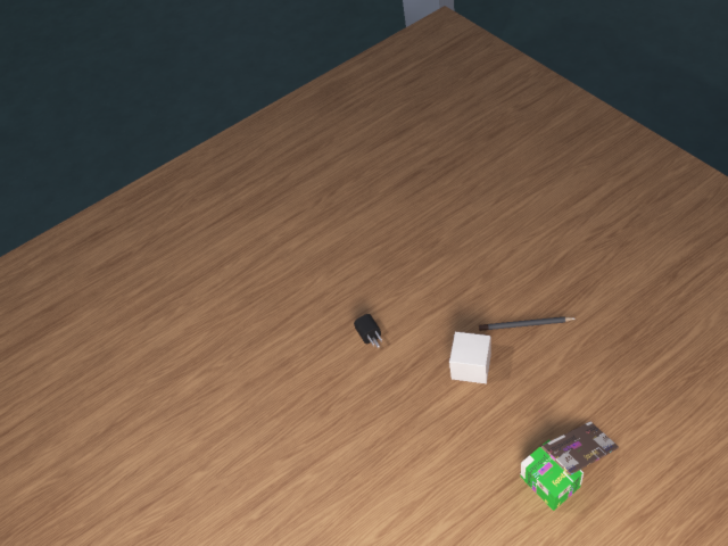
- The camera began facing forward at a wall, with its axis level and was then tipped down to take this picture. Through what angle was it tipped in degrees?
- 51°
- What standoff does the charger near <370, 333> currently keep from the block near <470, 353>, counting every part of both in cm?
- 10.5 cm
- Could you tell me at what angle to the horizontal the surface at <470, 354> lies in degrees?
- 0°
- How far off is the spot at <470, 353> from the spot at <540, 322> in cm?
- 13.0 cm
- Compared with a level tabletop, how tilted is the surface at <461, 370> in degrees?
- 90°
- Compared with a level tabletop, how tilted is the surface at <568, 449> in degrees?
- 32°
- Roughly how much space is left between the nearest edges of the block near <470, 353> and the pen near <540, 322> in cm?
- 3.4 cm
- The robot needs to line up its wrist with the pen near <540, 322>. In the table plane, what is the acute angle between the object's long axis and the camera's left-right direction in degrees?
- 1°
